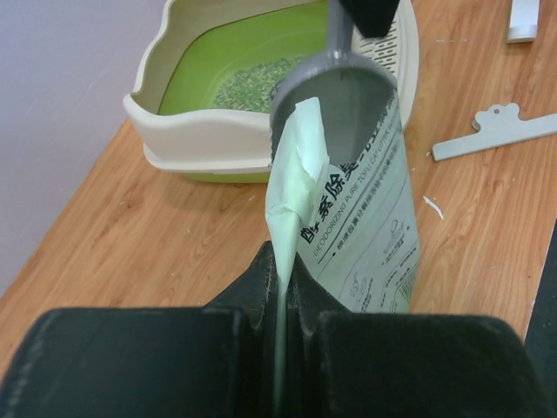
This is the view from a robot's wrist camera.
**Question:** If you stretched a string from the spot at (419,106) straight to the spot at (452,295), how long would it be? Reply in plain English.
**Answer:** The 3D distance between the spot at (419,106) and the spot at (452,295) comes to 24.7 centimetres.

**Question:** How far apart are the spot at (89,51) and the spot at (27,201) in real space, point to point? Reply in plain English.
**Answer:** The spot at (89,51) and the spot at (27,201) are 27.8 centimetres apart.

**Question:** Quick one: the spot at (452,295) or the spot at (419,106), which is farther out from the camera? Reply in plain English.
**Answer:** Of the spot at (419,106) and the spot at (452,295), the one with the larger depth is the spot at (419,106).

